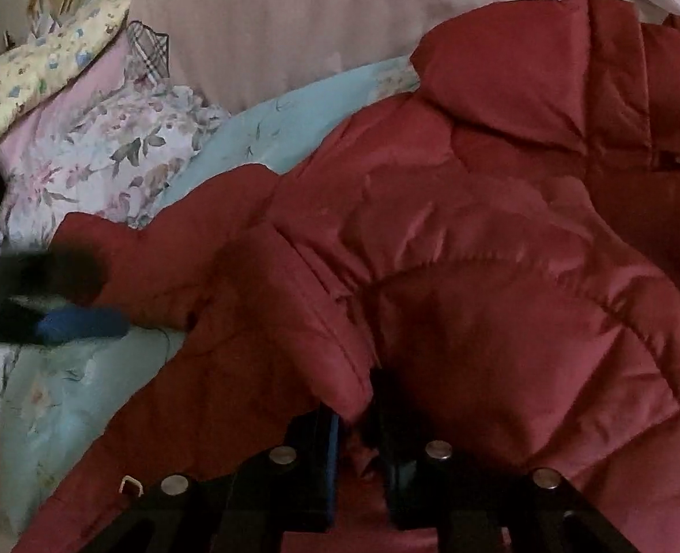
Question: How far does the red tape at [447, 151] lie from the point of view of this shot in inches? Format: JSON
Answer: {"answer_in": null}

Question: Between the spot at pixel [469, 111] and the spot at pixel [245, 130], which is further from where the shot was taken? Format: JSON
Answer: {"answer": "spot at pixel [245, 130]"}

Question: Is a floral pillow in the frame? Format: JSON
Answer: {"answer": true}

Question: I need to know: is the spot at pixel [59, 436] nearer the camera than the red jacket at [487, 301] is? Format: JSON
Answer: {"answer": false}

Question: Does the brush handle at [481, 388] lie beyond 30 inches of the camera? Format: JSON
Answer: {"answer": null}

